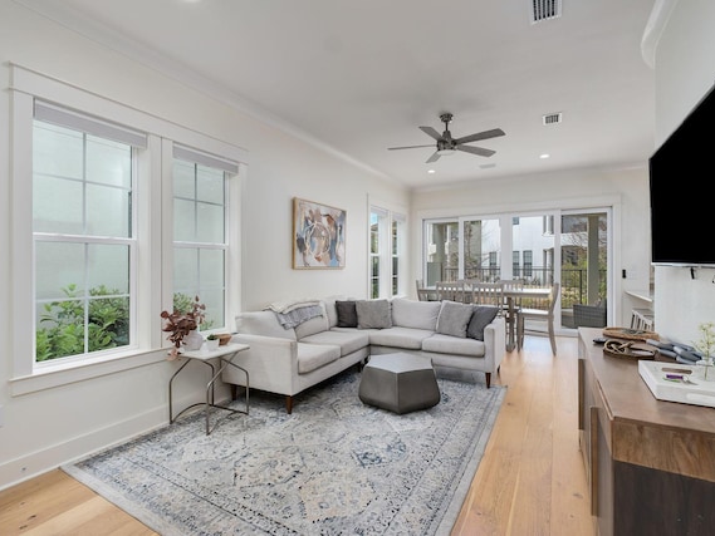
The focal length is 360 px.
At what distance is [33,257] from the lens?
2202 millimetres

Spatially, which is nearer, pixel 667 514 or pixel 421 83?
pixel 667 514

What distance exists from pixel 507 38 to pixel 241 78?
2.10m

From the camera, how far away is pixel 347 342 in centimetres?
370

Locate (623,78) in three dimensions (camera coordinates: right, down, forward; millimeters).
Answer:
(2235, -1591, 3019)

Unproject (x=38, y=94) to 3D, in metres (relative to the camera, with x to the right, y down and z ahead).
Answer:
(-1.88, -1.02, 2.16)

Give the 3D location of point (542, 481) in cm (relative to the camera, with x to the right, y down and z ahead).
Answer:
(104, 120, 203)

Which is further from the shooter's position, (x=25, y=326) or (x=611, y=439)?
(x=25, y=326)

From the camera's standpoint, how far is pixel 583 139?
4.50m

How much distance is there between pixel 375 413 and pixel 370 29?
2.81m

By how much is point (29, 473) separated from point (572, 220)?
7073 mm

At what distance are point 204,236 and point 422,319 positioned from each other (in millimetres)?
2634

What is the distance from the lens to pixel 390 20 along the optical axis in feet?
7.63

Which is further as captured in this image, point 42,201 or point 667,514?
point 42,201

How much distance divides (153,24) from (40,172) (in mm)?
1200

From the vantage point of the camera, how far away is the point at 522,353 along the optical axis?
4894 mm

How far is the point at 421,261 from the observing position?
734 centimetres

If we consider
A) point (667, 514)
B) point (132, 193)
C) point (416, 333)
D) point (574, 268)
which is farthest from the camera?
point (574, 268)

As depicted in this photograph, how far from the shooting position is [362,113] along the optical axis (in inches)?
148

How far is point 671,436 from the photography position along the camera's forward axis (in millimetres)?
1028

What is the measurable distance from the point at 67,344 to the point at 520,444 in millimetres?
3112

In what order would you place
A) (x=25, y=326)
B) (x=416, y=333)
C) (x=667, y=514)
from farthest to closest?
(x=416, y=333) > (x=25, y=326) > (x=667, y=514)

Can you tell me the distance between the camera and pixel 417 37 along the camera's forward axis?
2.49 m
